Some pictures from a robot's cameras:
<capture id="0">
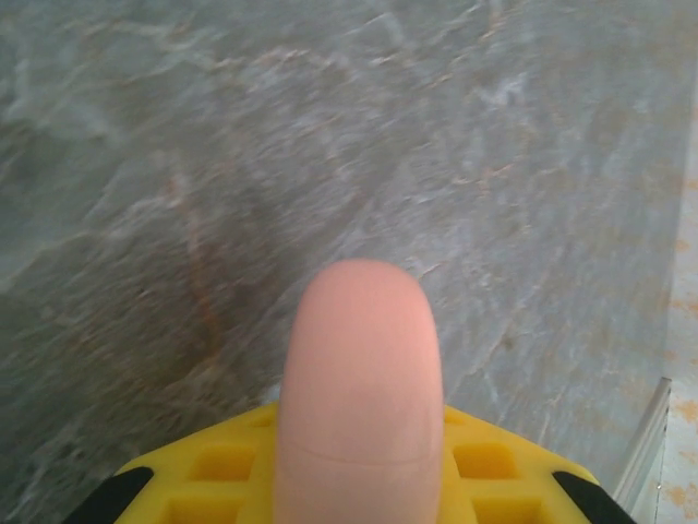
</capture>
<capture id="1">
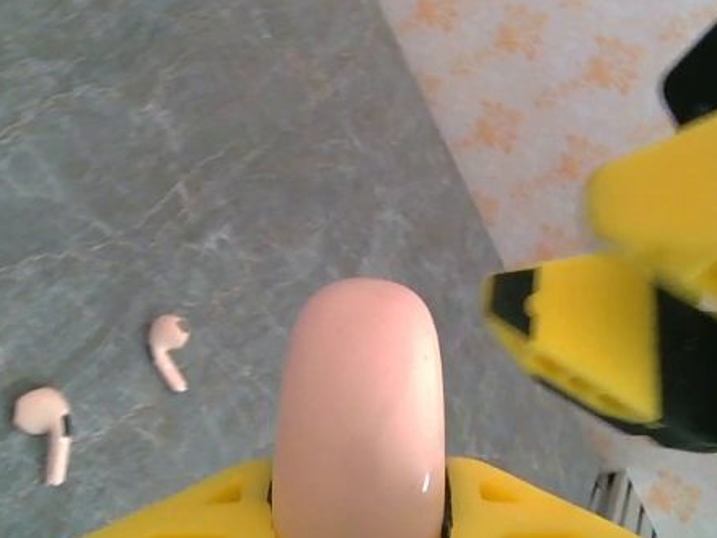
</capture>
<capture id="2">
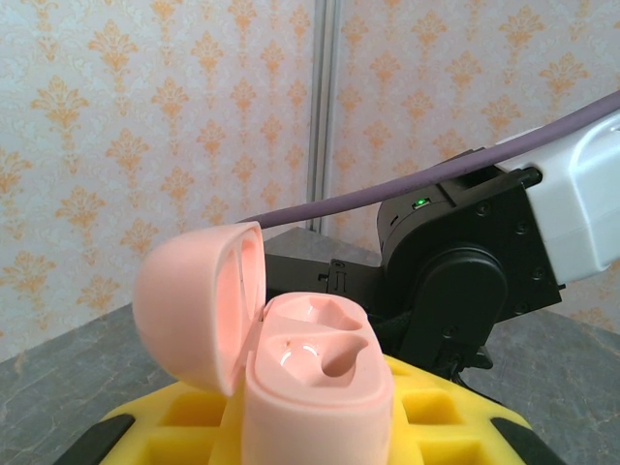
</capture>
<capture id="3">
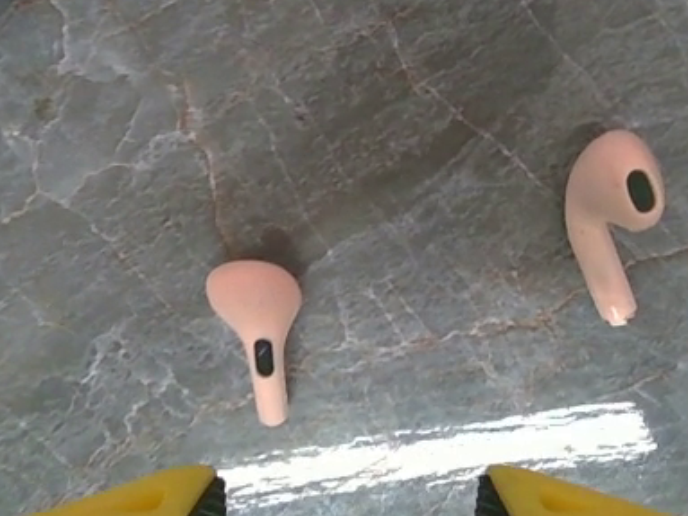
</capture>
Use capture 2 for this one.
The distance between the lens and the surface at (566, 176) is 13.9 cm.
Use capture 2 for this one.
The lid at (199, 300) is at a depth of 5.0 cm.
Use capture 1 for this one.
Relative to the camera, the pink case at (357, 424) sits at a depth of 6.8 cm.
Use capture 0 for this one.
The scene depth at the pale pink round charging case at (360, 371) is 5.6 cm.
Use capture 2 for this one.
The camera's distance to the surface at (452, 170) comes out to 15.1 cm.
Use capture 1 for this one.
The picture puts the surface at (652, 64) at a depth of 58.1 cm.
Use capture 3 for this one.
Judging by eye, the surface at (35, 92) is 12.5 cm from the camera.
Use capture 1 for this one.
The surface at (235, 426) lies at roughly 29.2 cm from the camera.
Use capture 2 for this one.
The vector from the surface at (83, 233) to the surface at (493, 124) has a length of 63.6 cm.
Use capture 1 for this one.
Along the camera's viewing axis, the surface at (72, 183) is 26.9 cm out.
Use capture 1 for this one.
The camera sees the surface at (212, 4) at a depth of 39.8 cm.
